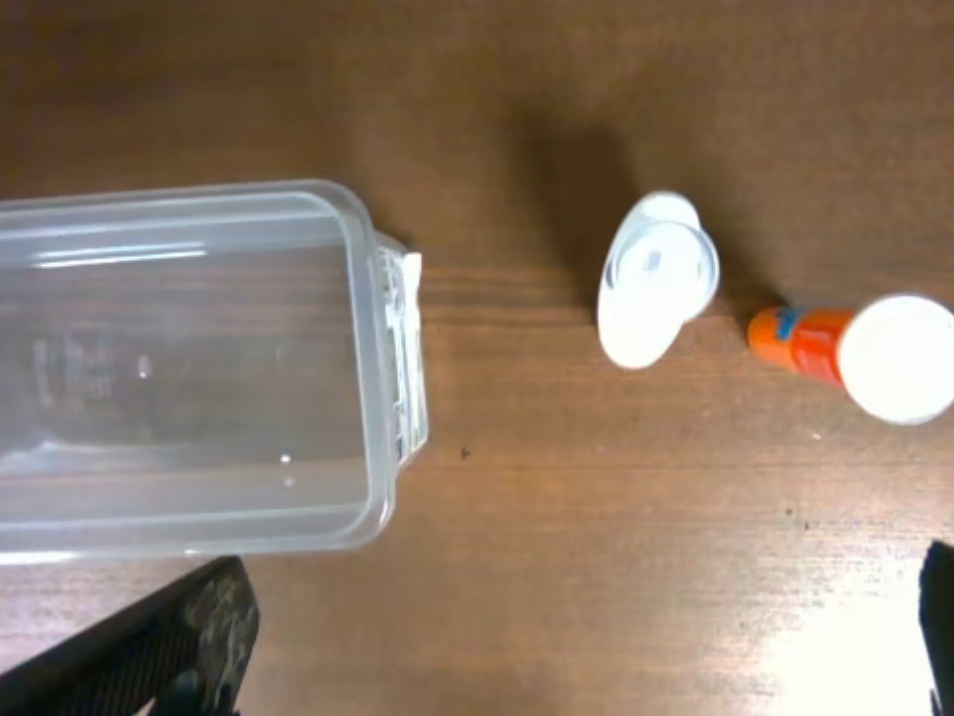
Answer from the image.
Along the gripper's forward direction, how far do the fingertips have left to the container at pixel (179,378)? 22.9 cm forward.
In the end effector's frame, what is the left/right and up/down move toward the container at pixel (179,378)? The alignment correction needed for the container at pixel (179,378) in the tool frame is 20.2 cm left and 8.0 cm down.
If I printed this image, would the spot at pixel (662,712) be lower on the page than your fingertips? Yes.
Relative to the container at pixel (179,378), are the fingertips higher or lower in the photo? The fingertips are lower in the photo.
